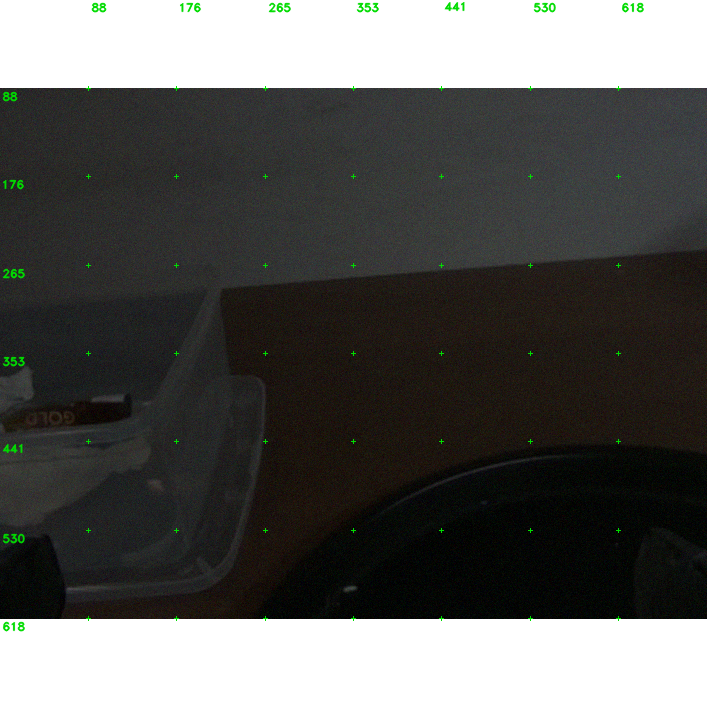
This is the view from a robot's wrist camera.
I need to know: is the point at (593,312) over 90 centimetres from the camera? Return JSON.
{"value": false}
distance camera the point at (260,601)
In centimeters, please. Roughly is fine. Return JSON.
{"value_cm": 29}
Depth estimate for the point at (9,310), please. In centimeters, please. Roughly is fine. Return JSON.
{"value_cm": 41}
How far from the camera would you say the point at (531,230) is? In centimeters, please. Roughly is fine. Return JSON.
{"value_cm": 60}
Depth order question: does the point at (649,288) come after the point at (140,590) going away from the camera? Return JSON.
{"value": true}
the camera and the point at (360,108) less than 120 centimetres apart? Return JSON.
{"value": true}
